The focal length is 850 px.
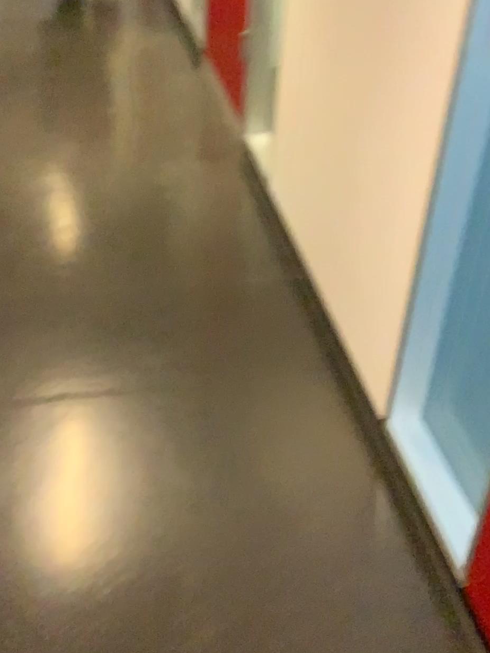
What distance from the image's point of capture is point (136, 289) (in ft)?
8.64

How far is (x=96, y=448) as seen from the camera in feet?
6.80

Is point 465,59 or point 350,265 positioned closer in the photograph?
point 465,59

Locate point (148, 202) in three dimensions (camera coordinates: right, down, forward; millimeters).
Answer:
(-354, -455, 3109)

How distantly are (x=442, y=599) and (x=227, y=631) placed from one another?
444 mm

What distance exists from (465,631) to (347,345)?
2.60 feet

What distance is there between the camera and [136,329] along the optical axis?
2.47 meters

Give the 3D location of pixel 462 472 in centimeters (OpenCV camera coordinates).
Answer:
(45, 30, 177)

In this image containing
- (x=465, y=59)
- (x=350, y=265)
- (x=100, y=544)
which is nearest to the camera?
(x=465, y=59)

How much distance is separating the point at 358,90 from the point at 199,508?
3.46 ft

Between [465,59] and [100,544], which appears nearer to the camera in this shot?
[465,59]

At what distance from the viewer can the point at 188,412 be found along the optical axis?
2197 millimetres

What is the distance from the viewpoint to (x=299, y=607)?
176 cm

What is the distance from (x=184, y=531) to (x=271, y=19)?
1.78m

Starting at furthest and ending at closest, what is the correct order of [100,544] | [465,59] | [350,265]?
[350,265], [100,544], [465,59]

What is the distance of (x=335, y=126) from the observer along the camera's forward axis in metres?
2.23

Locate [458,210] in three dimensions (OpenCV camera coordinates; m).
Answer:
(0.44, -0.24, 1.72)

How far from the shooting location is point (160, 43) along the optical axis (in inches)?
184

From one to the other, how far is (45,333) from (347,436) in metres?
0.90

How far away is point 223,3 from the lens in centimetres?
354

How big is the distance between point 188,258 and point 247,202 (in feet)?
1.52

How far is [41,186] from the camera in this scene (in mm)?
3158
